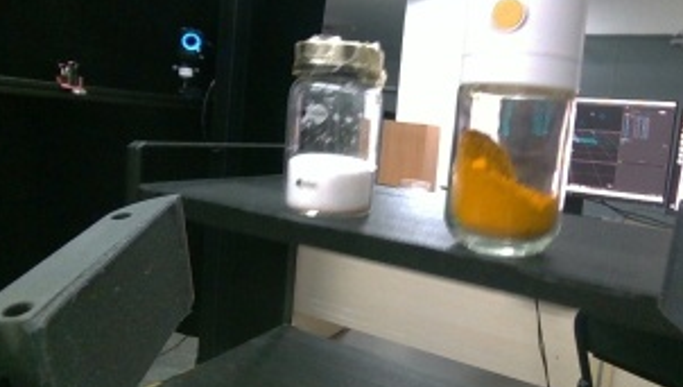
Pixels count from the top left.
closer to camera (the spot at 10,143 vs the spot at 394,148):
The spot at 10,143.
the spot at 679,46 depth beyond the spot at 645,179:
0.97 metres.
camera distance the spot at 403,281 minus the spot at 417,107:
-2.03 metres.
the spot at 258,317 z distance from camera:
1.69 metres.
